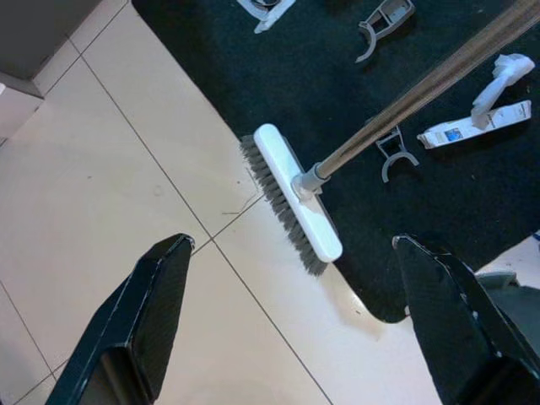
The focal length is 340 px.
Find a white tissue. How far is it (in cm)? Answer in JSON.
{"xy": [512, 67], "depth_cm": 55.7}
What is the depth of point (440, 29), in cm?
60.7
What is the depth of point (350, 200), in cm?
63.4
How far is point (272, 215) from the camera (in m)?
0.686
